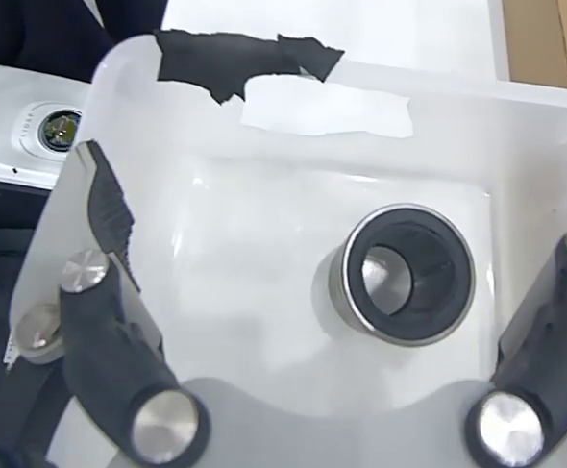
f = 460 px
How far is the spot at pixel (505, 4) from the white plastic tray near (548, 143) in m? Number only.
0.135
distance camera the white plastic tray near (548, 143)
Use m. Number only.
0.182
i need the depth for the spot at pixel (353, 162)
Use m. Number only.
0.249
